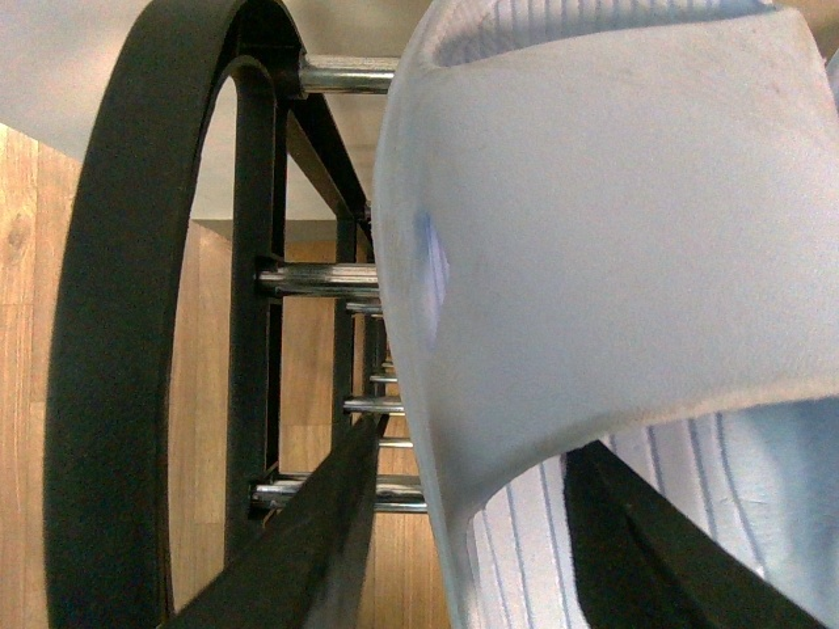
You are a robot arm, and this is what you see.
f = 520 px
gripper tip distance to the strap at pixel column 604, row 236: 45 mm
